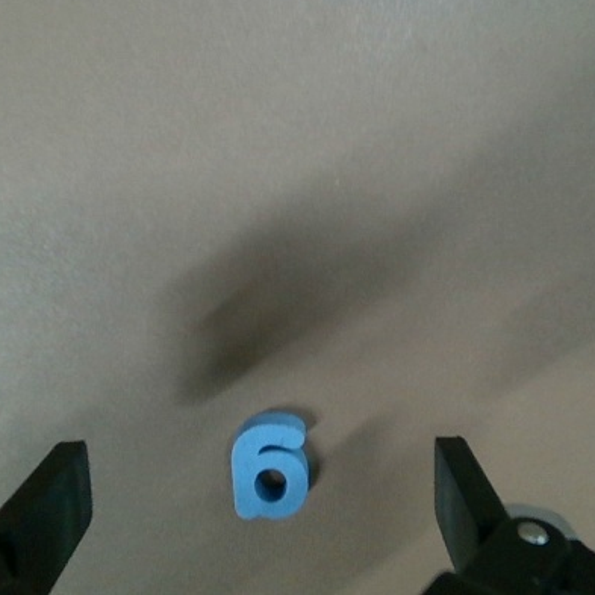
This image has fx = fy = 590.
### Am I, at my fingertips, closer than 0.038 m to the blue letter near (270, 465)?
Yes.

